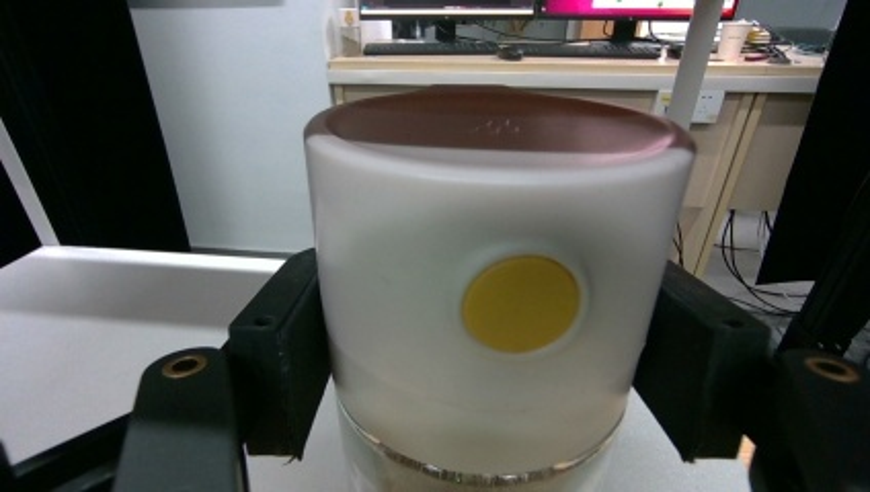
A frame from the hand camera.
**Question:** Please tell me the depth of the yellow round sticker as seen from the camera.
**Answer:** Around 59 mm

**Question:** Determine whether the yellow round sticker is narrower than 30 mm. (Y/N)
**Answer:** Y

